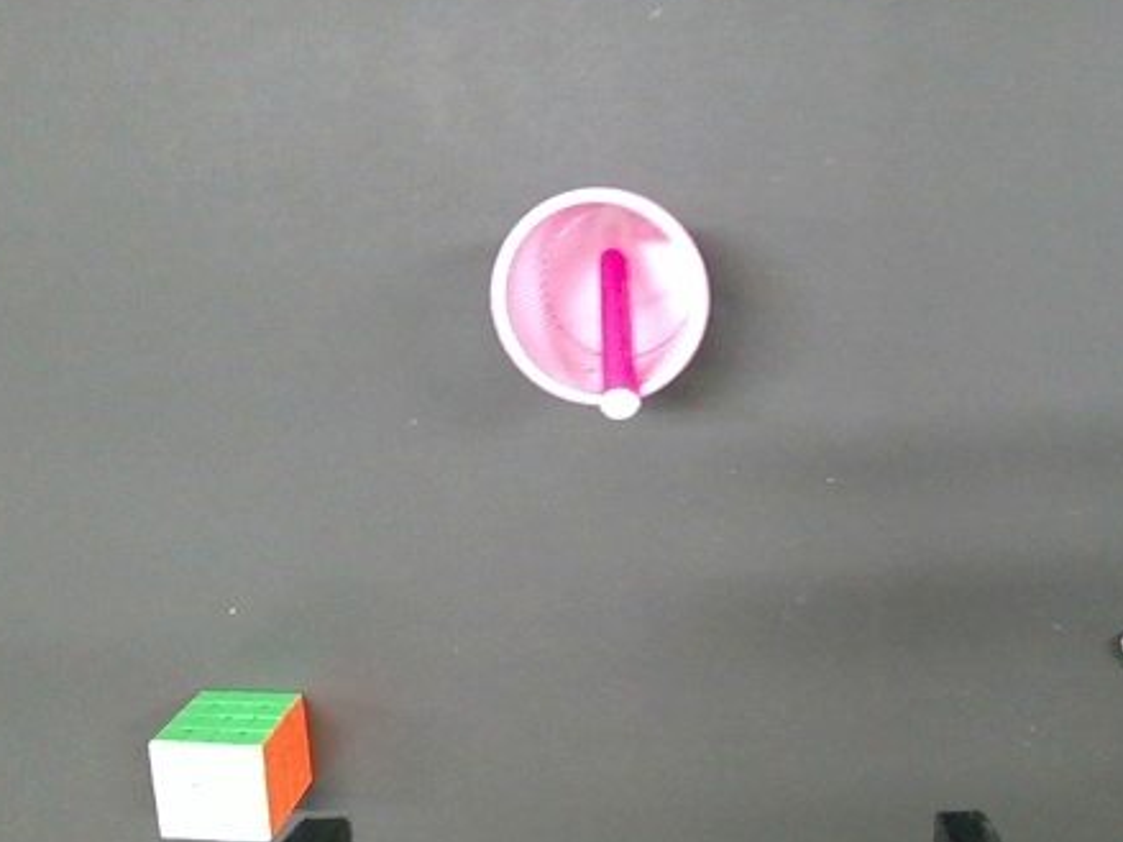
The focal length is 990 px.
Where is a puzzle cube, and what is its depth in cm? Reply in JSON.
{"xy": [231, 761], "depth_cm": 52.3}
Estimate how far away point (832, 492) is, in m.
0.540
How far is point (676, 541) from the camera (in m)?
0.549
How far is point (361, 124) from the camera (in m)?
0.486
